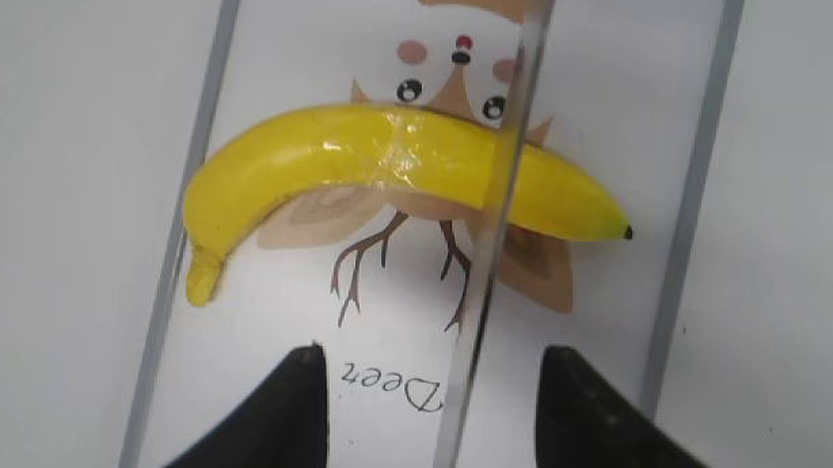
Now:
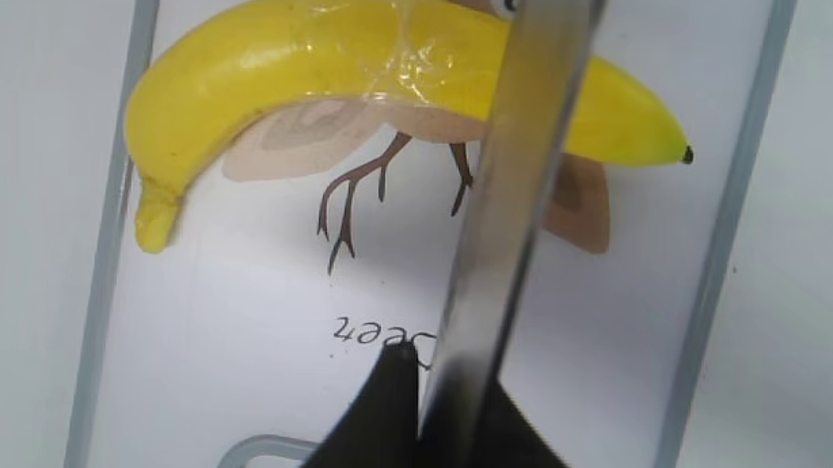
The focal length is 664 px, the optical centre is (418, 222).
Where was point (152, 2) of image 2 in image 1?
[209, 110]
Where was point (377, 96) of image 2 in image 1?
[378, 184]
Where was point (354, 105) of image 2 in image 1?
[362, 190]
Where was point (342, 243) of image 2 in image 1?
[350, 301]
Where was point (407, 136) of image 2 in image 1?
[405, 214]
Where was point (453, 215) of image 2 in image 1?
[442, 279]
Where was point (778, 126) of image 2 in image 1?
[711, 210]
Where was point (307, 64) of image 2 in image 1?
[324, 161]
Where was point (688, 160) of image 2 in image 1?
[629, 237]
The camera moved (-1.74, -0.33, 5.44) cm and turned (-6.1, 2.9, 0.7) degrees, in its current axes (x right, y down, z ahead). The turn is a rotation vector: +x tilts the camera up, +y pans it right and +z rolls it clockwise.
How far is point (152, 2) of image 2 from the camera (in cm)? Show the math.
Match in image 1: (209, 110)
Lens distortion: small
With the camera's turn undone = (209, 110) rotated by (6.1, -2.9, -0.7) degrees = (164, 36)
Parallax in y = 36 - 2 = 34 px
Pixels from centre = 36 - 222 = -186 px
Depth = (focal length * move down - pixels from centre * move ahead) / parallax = (664 * (-0.33) - (-186) * 5.44) / 34 = (-219.12 - (-1011.84)) / 34 = 792.72 / 34 = 23.3 cm
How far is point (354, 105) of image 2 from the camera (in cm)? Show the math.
Match in image 1: (362, 190)
Lens distortion: small
With the camera's turn undone = (362, 190) rotated by (6.1, -2.9, -0.7) degrees = (326, 119)
Parallax in x = 326 - 354 = -28 px
Pixels from centre = 326 - 418 = -92 px
Depth = (focal length * move right - pixels from centre * move ahead) / parallax = (664 * (-1.74) - (-92) * 5.44) / (-28) = (-1155.36 - (-500.48)) / (-28) = -654.88 / (-28) = 23.4 cm
